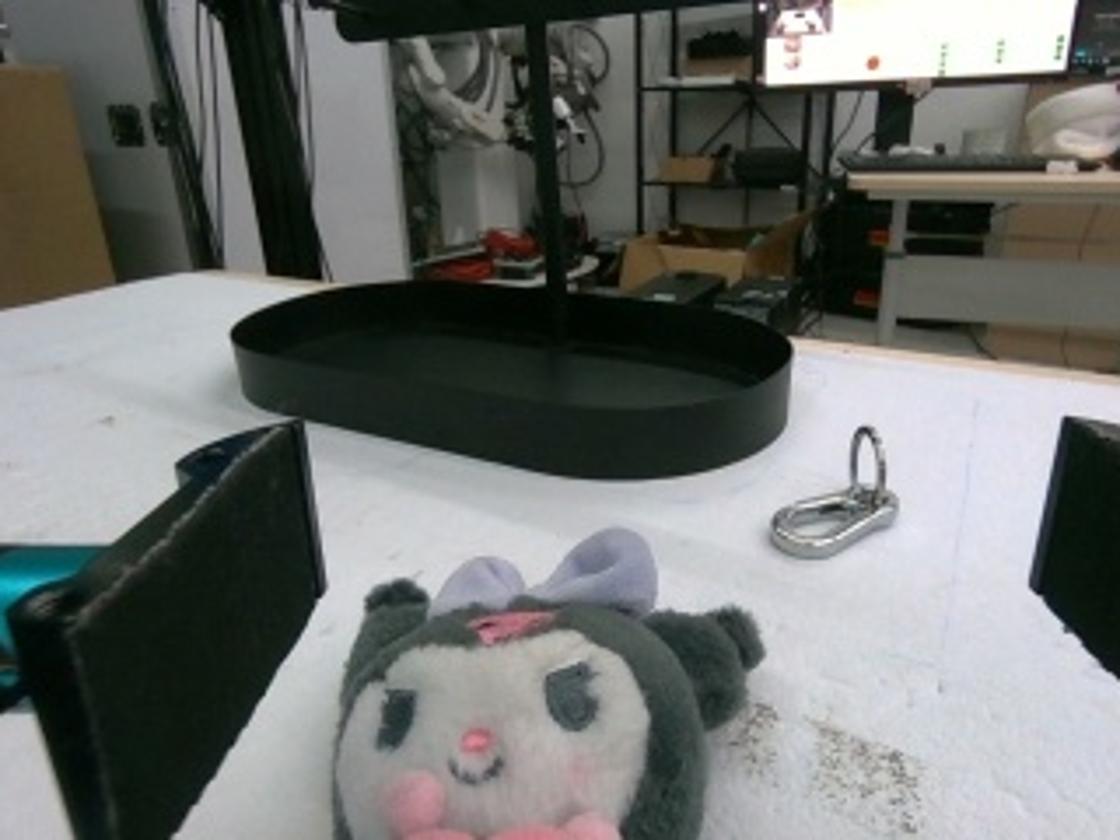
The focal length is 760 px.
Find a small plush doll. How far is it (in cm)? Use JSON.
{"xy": [537, 698], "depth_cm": 11.5}
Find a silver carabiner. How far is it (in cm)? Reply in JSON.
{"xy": [855, 512], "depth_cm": 25.7}
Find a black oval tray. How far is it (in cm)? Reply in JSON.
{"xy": [421, 362], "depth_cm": 43.0}
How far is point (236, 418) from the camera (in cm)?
36.1
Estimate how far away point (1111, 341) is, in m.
2.458
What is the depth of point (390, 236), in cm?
283.6
